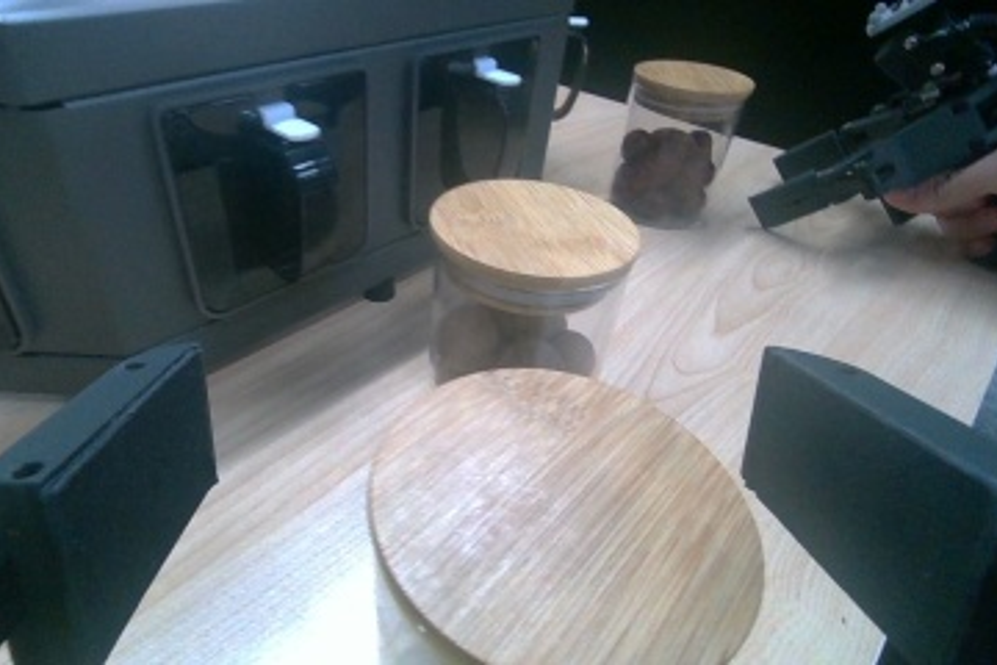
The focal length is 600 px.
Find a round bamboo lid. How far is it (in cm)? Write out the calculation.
Position in the image: (677, 78)
Edge pixels: (638, 81), (751, 81)
Size in the image = 751 - 638 = 113 px
Physical size ~ 6.2 cm
Depth = focal length * physical size / size in the image = 600 * 6.2 / 113 = 32.9 cm
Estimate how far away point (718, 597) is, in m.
0.073
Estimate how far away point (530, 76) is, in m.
0.261
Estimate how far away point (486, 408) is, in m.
0.096
